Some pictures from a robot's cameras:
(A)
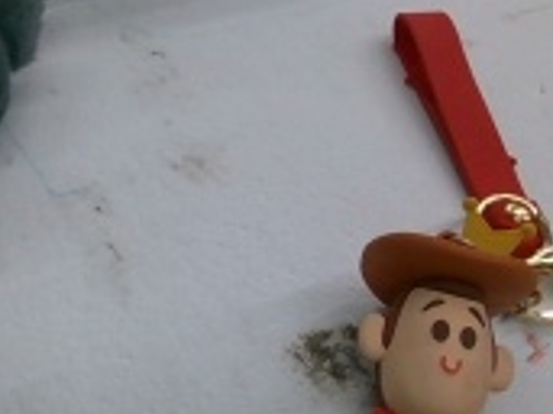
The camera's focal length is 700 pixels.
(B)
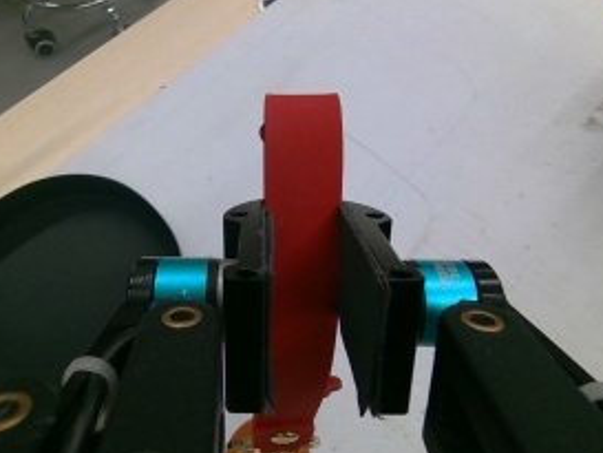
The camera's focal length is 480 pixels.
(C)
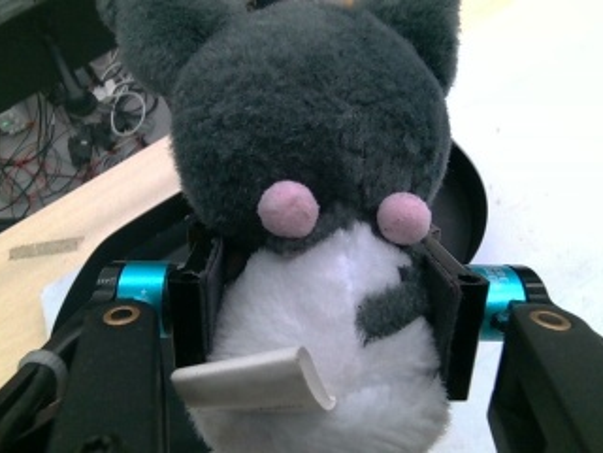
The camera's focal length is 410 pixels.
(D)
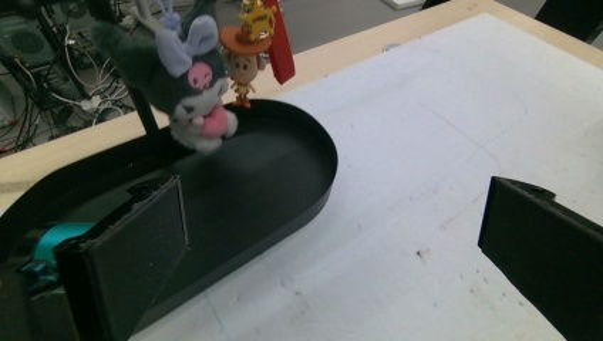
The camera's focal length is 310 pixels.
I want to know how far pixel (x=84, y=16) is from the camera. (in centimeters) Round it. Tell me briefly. Roughly 120 cm from the viewpoint.
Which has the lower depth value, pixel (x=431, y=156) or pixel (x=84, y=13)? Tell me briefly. pixel (x=431, y=156)
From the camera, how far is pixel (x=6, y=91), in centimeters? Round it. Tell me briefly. Approximately 116 cm.
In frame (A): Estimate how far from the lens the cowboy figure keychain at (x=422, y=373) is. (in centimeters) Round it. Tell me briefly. Estimated at 15 cm.
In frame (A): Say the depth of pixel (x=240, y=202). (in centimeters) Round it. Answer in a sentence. The camera is 21 cm from pixel (x=240, y=202).
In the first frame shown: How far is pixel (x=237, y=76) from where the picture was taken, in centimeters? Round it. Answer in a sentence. It's 25 cm away.
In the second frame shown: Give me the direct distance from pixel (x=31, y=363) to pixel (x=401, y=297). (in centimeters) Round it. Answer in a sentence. It comes to 30 cm.
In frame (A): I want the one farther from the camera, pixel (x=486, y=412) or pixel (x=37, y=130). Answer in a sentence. Pixel (x=37, y=130) is the more distant one.
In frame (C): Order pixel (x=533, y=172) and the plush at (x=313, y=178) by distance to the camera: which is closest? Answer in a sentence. The plush at (x=313, y=178) is closer to the camera.
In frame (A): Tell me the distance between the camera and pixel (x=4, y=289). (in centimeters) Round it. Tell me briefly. 17 cm.
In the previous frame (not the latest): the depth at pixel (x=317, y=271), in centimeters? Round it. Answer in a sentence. The camera is 8 cm from pixel (x=317, y=271).
